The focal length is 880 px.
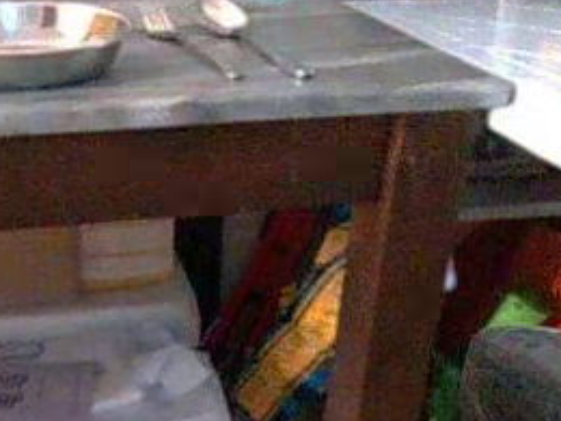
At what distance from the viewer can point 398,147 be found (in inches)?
25.93

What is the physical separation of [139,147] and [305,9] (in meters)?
0.323

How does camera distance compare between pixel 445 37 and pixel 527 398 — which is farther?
pixel 445 37

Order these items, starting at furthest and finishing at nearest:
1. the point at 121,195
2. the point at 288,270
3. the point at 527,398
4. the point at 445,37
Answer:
the point at 288,270 > the point at 445,37 > the point at 121,195 > the point at 527,398

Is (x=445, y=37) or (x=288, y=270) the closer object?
(x=445, y=37)

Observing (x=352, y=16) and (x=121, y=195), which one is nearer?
(x=121, y=195)

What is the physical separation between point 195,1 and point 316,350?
0.446 meters

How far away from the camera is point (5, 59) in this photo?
1.770 ft

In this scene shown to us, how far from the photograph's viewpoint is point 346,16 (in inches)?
33.16

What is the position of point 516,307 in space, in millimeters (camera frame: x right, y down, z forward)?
(297, 126, 1155)

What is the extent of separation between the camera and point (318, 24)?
2.611 ft

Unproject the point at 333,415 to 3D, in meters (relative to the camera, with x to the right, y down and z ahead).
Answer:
(0.048, 0.191, 0.815)

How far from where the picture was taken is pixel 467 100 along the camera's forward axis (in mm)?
638

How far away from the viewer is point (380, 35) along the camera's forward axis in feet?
2.517

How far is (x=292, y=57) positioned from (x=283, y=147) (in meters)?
0.085

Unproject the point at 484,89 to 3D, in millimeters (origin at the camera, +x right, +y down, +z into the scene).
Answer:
(140, -83, 642)

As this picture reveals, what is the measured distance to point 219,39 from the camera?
2.367 ft

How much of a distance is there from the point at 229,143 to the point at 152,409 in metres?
0.482

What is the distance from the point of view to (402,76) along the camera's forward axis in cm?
64.2

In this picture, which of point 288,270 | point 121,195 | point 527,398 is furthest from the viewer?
point 288,270

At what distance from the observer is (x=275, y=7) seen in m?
0.860

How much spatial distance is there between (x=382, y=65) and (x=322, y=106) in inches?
3.53

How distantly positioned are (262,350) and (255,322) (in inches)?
4.46
